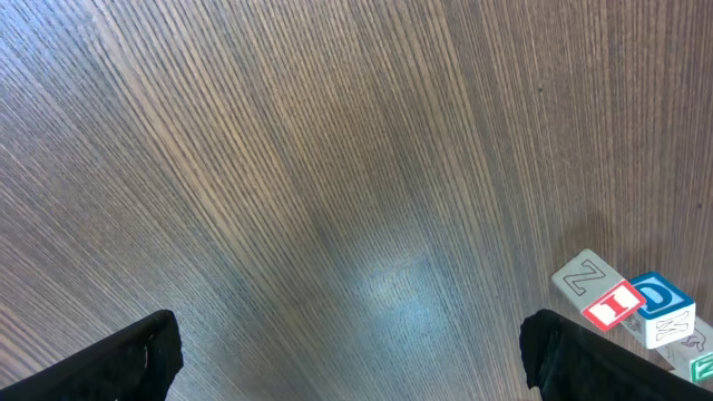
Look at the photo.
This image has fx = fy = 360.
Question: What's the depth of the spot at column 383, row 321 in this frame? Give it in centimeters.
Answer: 23

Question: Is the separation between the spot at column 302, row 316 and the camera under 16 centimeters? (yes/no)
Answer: No

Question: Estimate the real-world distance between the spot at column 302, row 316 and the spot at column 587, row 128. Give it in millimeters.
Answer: 189

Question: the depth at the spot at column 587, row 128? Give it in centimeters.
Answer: 18

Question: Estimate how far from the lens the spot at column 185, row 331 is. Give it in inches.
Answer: 8

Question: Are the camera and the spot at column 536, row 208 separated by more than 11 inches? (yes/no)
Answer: No

